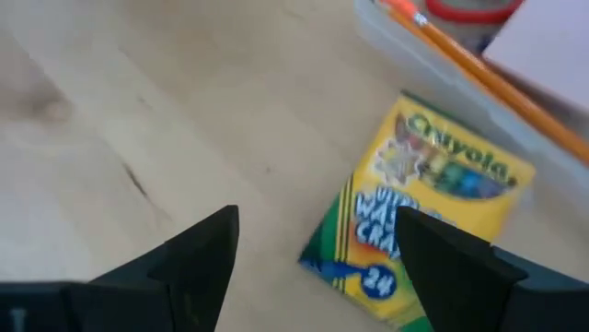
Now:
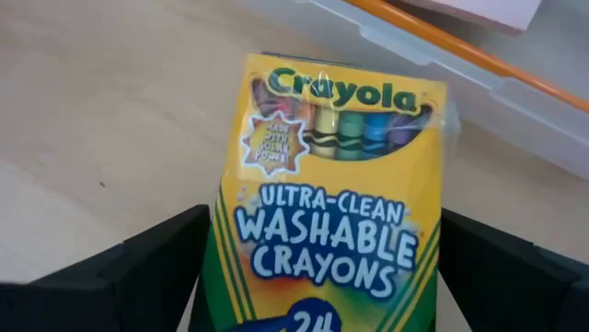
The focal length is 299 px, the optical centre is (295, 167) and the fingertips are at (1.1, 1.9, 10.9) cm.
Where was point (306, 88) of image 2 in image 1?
[432, 135]
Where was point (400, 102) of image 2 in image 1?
[495, 169]
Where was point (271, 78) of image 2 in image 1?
[410, 119]
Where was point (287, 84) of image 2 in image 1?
[420, 127]
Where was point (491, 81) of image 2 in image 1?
[579, 171]
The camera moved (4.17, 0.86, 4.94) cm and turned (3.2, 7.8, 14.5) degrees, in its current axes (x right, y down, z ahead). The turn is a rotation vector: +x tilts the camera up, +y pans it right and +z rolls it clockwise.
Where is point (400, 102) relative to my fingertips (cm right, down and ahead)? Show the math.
In image 1: (495, 169)
Lens distortion: small
Corrected for the turn = (495, 169) rotated by (-3.2, -7.8, -14.5) degrees = (437, 143)
Disparity in y = 143 − 102 = 41 px
Pixels from centre = 143 − 167 = -24 px
Depth = (focal length × move down − pixels from centre × move ahead) / disparity = (299 × 0.86 − (-24) × 4.94) / 41 = (257.14 − (-118.56)) / 41 = 375.7 / 41 = 9.2 cm
Right of the camera = (x − centre x) × depth / focal length = (400 − 295) × 9.2 / 299 = 3.2 cm
Down from the camera = (y − centre y) × depth / focal length = (102 − 167) × 9.2 / 299 = -2.0 cm
From the fingertips = (right, down, depth) − fingertips = (3.2, -2.0, 9.2) − (1.1, 1.9, 10.9) = (2.1, -3.9, -1.7) cm
Between the fingers? no
